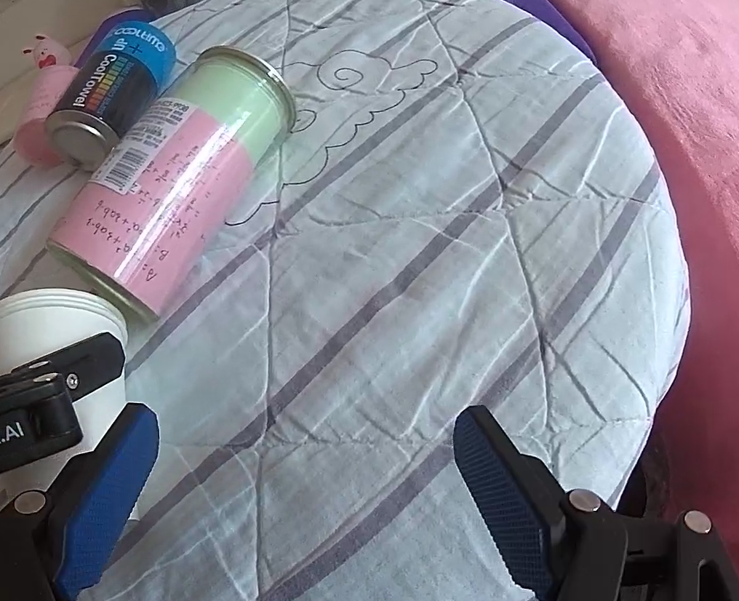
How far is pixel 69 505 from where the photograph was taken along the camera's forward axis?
0.064 m

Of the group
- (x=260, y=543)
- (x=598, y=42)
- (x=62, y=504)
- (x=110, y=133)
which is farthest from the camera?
(x=598, y=42)

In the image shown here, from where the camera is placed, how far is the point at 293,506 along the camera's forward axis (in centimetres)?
14.8

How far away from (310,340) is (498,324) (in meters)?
0.074

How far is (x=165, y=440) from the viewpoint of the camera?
0.168 m

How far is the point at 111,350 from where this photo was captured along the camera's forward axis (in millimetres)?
149

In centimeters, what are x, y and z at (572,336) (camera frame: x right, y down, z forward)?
(7.8, 1.4, 16.0)

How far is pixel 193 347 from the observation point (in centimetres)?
18.7

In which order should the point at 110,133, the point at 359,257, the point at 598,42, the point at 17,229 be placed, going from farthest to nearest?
the point at 598,42, the point at 17,229, the point at 110,133, the point at 359,257

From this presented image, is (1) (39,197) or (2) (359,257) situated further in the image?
(1) (39,197)

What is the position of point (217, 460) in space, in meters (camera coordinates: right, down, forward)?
(-0.058, 0.063, 0.161)

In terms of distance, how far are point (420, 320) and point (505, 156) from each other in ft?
0.315

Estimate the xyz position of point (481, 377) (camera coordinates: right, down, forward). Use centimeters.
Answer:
(4.1, 2.8, 15.9)

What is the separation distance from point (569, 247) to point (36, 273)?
302mm

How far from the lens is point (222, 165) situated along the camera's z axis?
0.606 ft

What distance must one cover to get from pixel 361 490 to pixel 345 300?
0.076 m

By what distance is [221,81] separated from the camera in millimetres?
185

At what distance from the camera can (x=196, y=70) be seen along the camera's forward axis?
7.41 inches

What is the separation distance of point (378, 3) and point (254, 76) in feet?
0.568

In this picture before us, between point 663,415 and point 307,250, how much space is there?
503 millimetres

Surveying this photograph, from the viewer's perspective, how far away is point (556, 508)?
0.075m

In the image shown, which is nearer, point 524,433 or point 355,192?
point 524,433

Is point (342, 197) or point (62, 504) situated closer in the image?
point (62, 504)
